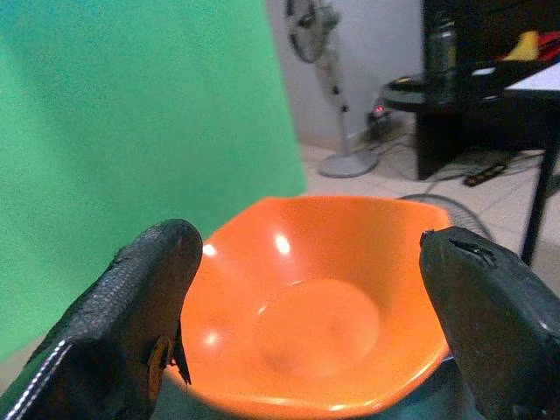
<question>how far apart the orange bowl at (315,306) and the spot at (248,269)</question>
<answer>Approx. 6.6 centimetres.</answer>
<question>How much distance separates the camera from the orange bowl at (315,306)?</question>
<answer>Approx. 28.8 centimetres.</answer>
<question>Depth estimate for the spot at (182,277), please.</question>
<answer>Approx. 8.6 centimetres.</answer>
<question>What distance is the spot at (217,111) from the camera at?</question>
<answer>Approx. 36.1 centimetres.</answer>
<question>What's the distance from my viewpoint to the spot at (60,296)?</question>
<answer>Approx. 33.0 centimetres.</answer>
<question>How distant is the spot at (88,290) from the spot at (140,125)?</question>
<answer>Approx. 29.3 centimetres.</answer>
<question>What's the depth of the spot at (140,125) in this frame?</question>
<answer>Approx. 32.6 centimetres.</answer>
